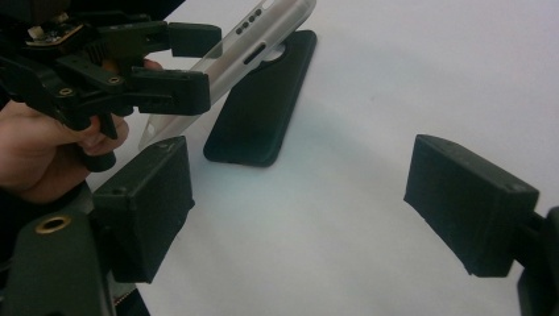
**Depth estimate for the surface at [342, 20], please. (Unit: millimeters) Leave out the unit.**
309

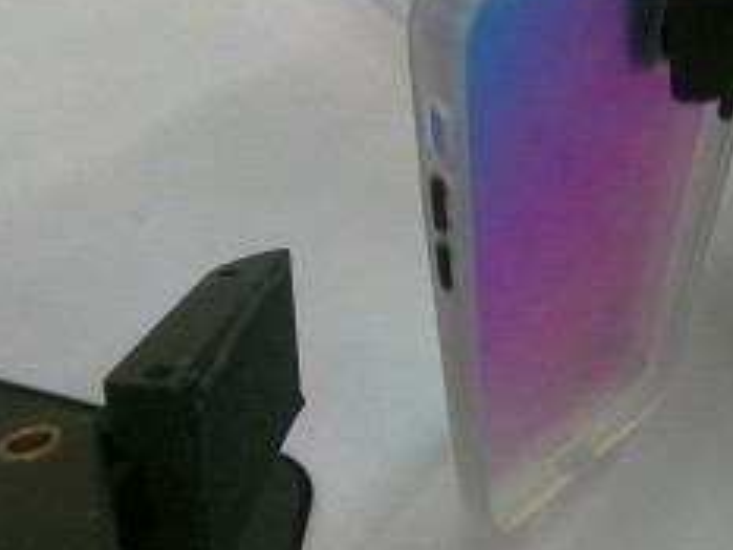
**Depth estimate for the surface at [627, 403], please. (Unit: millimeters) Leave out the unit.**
247

